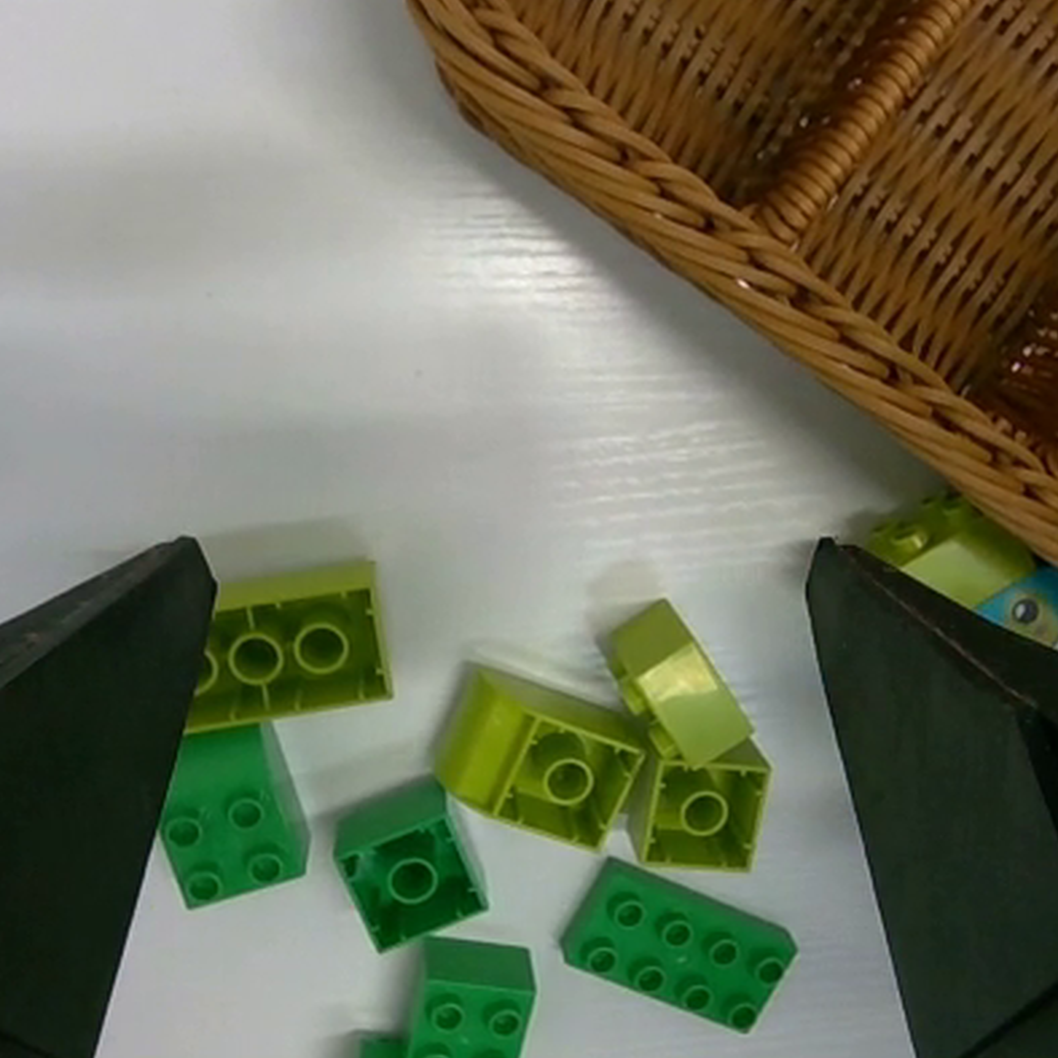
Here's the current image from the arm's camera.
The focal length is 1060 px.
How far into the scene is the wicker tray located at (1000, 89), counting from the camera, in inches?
11 in
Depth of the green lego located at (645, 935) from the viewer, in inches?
12 in
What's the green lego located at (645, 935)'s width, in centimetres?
3 cm
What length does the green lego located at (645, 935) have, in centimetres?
6 cm
